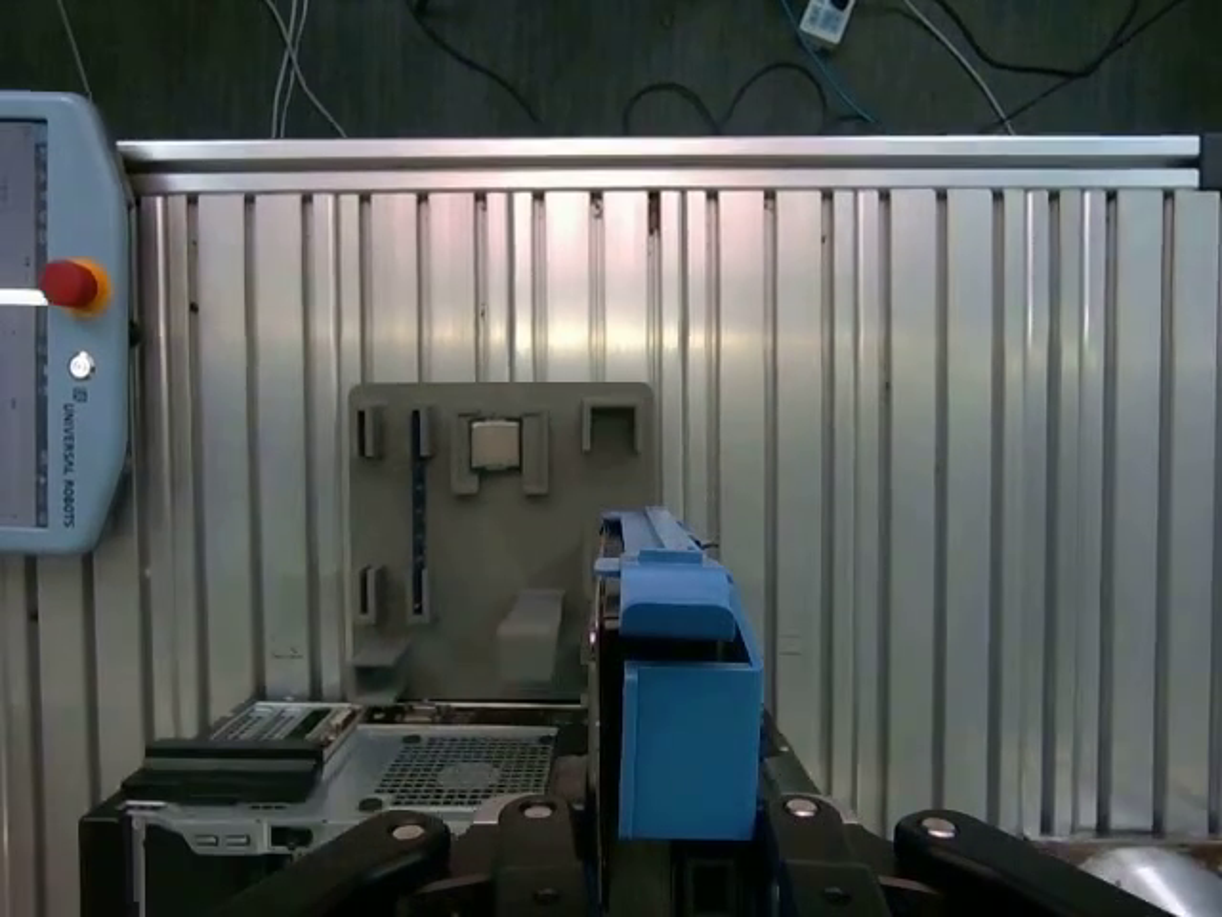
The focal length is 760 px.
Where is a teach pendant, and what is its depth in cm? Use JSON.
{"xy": [48, 325], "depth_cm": 48.4}
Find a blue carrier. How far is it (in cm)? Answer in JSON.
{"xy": [673, 717], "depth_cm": 11.4}
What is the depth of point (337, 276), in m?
0.523
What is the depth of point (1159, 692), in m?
0.535
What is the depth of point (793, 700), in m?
0.533
